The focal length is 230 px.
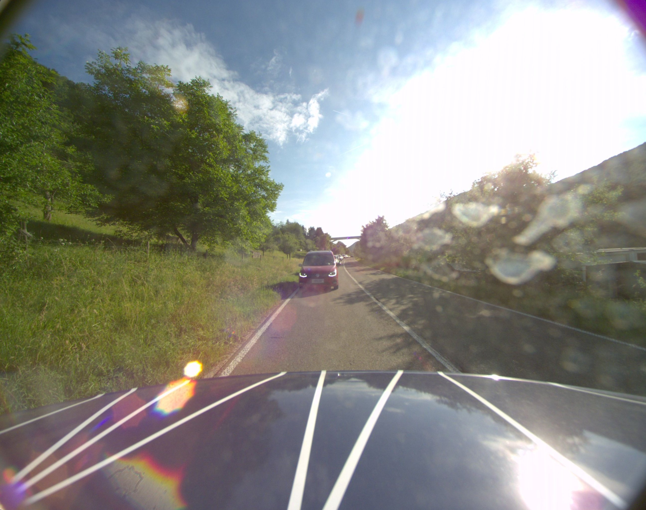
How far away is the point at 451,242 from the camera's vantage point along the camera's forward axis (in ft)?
48.4

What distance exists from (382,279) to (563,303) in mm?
9421

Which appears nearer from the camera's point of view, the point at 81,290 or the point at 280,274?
the point at 81,290

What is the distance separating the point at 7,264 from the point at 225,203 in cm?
1144

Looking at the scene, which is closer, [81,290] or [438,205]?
[81,290]

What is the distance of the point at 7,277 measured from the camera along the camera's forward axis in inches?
209

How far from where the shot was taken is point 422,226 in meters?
16.0

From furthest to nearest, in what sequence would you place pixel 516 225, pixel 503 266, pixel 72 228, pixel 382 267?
pixel 382 267 > pixel 72 228 > pixel 503 266 > pixel 516 225

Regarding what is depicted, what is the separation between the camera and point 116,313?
4.63m

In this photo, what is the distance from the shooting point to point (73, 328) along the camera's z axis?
395cm

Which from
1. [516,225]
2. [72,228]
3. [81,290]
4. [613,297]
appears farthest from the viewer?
[72,228]

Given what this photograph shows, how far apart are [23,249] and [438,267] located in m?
18.8

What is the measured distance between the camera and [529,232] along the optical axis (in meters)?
7.60

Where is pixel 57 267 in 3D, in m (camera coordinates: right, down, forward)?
(-6.60, 0.24, 5.61)

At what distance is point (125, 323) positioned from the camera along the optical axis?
4.30m

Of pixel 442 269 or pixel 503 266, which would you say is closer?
pixel 503 266

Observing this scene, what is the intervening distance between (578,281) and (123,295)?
15.0m

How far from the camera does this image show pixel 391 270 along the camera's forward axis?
18.9 metres

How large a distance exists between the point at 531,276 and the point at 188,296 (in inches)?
465

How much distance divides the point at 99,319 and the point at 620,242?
139 ft

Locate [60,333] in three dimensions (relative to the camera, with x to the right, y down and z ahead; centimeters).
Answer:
(-425, 123, 365)

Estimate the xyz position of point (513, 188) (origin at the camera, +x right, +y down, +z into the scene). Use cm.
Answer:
(743, -270, 890)

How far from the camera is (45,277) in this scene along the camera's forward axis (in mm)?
5309
